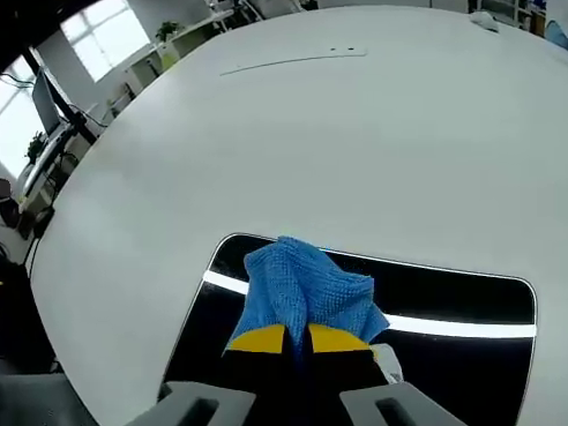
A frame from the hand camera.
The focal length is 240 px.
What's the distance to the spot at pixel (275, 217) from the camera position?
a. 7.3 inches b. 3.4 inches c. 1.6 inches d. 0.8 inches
a
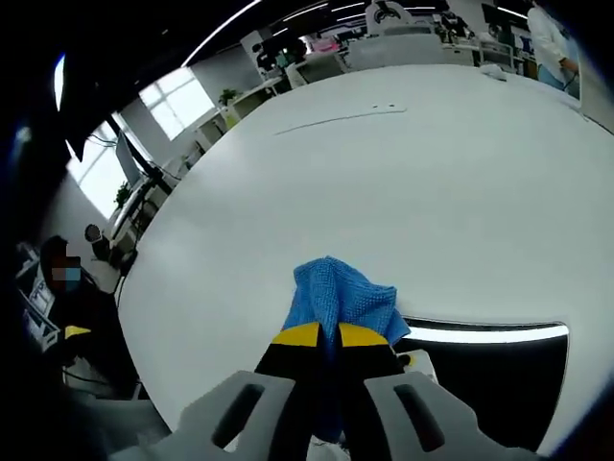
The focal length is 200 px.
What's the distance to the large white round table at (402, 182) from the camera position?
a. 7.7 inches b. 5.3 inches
a
